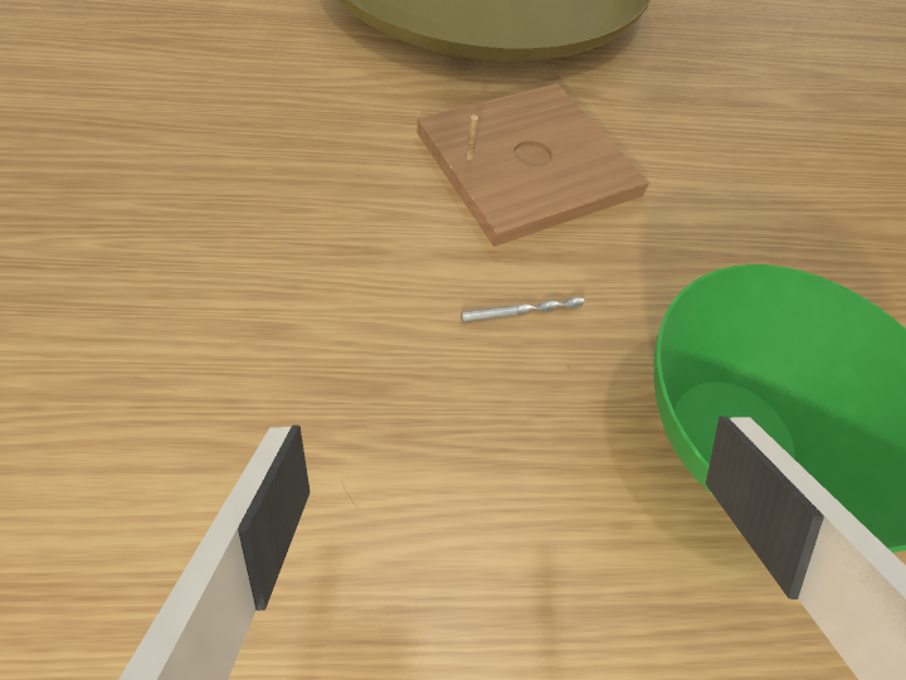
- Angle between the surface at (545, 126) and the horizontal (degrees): 0
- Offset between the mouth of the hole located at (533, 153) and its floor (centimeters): 0.3
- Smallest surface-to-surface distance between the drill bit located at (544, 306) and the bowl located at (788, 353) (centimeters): 5.4
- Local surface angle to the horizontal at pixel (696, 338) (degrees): 60
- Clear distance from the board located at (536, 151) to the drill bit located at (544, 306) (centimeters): 4.3
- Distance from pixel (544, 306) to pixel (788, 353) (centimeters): 11.3
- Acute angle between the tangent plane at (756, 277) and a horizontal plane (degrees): 74
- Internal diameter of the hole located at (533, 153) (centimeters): 2.3
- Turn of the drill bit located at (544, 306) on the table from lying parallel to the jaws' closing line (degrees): 10
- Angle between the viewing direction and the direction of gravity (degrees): 31
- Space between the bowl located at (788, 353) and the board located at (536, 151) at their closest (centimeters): 9.8
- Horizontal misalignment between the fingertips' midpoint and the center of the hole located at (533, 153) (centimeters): 23.2
